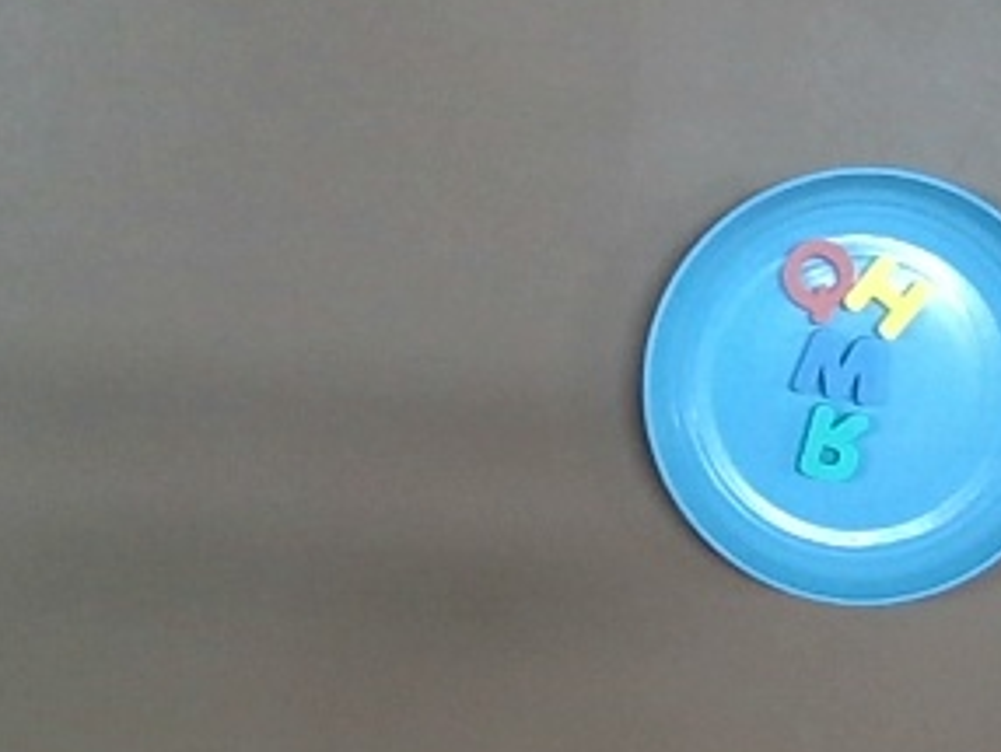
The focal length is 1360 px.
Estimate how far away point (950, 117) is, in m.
0.62
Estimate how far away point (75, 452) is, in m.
0.64
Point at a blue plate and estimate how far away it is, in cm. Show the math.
Pixel: (866, 376)
Endpoints: (864, 169), (864, 603)
Apparent size = 603 - 169 = 434 px
Real size ~ 19.6 cm
Depth = focal length * real size / apparent size = 1360 * 19.6 / 434 = 61.4 cm
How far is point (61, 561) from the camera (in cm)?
64.6
